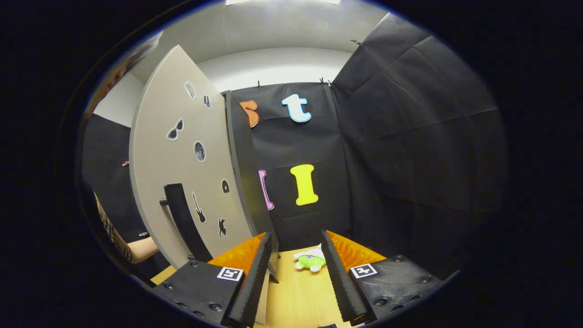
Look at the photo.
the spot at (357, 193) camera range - 23.4cm
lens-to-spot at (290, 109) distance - 24.2cm
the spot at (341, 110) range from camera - 24.1cm
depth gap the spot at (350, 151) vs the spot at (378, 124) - 7.0cm
